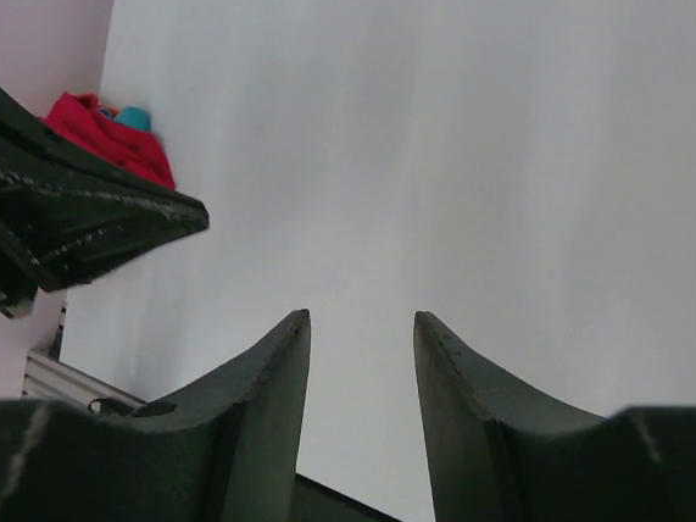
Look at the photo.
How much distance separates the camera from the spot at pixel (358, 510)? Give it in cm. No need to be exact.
around 51cm

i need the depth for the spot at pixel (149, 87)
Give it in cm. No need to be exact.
around 70cm

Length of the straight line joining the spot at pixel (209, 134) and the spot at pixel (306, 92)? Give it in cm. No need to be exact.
around 16cm

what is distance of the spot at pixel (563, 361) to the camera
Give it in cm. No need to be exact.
around 42cm

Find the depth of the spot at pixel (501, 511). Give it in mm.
around 62mm

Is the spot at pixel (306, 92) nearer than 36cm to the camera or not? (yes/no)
no

